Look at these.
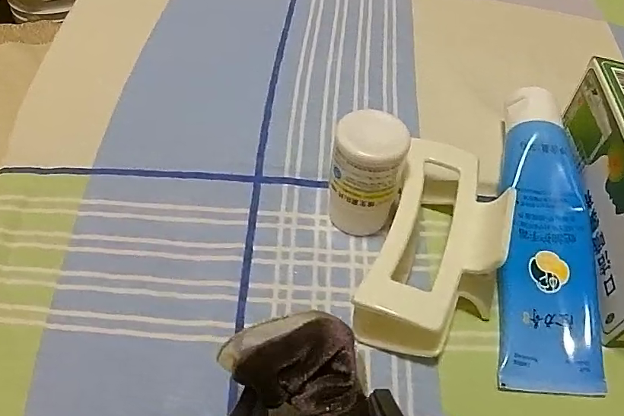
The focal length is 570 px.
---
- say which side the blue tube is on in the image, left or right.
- Right
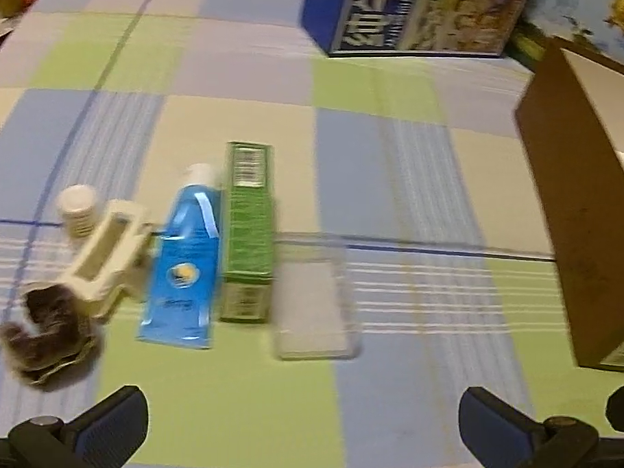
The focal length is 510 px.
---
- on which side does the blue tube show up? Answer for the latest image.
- Left
